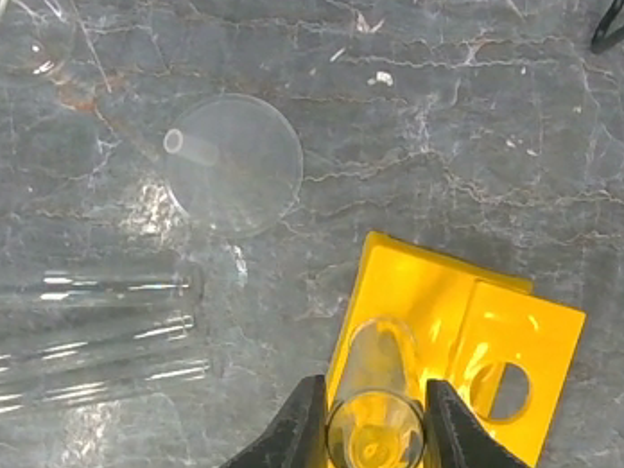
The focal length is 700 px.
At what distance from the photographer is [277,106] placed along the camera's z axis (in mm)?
325

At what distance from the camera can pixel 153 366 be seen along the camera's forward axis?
0.330m

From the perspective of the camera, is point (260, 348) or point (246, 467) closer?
point (246, 467)

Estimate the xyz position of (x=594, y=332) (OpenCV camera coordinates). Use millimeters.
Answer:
(132, 46, 314)

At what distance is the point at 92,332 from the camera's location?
332 mm

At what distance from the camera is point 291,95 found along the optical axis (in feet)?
1.065

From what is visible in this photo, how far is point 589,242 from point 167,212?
7.64 inches

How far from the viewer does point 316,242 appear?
0.324 meters

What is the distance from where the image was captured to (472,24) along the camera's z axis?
31.9 centimetres

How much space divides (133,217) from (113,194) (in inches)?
0.54

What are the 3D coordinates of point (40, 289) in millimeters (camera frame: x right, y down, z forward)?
(-123, 26, 334)

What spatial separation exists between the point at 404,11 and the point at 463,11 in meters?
0.027

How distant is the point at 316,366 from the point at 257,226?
0.229 feet

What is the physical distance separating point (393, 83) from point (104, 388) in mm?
193

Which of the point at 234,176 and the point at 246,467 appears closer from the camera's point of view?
the point at 246,467

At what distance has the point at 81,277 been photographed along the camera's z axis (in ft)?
1.090

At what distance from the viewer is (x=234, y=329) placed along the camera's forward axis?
327mm

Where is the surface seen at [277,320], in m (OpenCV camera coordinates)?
(-0.016, 0.040, 0.325)

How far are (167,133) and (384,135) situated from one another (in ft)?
0.320

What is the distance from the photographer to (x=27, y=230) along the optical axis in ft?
1.095

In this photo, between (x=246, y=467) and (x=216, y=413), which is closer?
(x=246, y=467)
